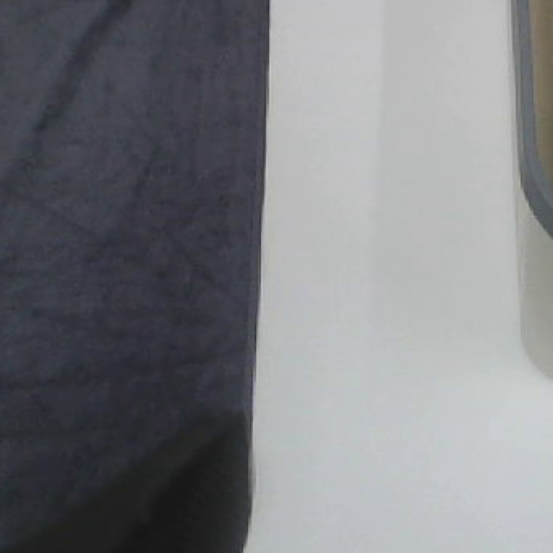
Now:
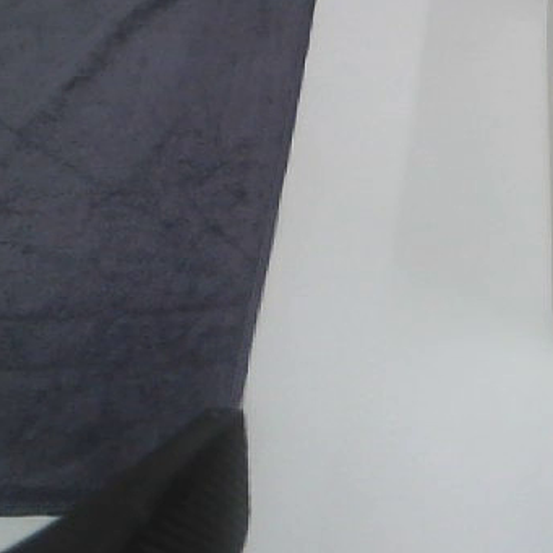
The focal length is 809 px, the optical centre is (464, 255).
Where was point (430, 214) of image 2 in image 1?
[403, 241]
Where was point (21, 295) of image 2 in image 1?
[40, 362]
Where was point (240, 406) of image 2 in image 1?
[250, 455]
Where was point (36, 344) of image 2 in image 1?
[62, 410]
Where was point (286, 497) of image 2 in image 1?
[299, 536]
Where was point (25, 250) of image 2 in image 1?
[34, 314]
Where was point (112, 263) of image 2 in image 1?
[116, 321]
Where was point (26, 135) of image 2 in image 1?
[11, 186]
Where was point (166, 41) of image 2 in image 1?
[126, 59]
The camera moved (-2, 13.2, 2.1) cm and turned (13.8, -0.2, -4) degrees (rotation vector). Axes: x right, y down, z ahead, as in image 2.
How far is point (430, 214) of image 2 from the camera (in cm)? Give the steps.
Match in image 1: (403, 241)
Lens distortion: small
With the camera's turn undone = (403, 241) rotated by (-13.8, 0.2, 4) degrees = (399, 434)
Disparity in y = 434 - 214 = 220 px
Pixels from centre = 434 - 255 = 179 px
Depth = (focal length × move down - pixels from centre × move ahead) / disparity = (809 × 13.2 - 179 × 2.1) / 220 = (10678.8 - 375.9) / 220 = 10302.9 / 220 = 46.8 cm
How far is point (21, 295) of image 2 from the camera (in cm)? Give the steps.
Match in image 1: (40, 362)
Lens distortion: too large to triangulate
Depth ≈ 41.8 cm
